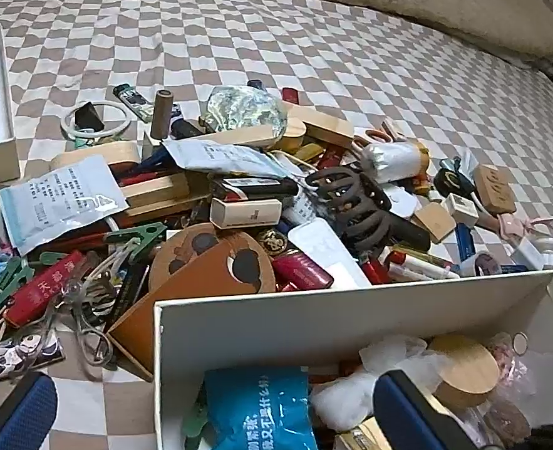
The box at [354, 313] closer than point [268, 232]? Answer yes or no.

yes

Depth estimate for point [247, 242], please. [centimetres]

The camera is 30.1 cm from point [247, 242].

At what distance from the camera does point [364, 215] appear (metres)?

I'd estimate 0.330 m.

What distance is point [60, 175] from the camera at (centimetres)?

It's 27.8 cm away.

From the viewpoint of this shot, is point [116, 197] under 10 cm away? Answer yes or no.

no

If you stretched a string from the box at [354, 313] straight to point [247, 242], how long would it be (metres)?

Approximately 0.122 m.

